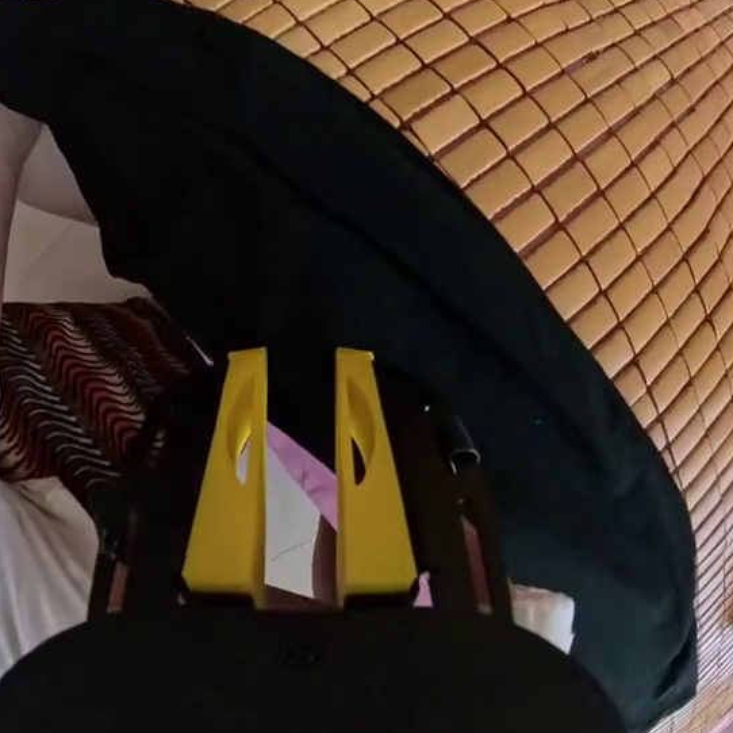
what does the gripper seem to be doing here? it looks like it's handling clothes or cloth, maybe about to pick up or fold a piece of fabric.
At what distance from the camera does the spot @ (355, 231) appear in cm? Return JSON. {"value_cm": 18.1}
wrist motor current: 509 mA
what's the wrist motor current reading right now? the wrist motor current is 509 mA.
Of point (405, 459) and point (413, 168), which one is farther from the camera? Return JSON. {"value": "point (413, 168)"}
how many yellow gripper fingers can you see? there are two yellow gripper fingers.
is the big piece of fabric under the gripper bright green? no, it's black or very dark.
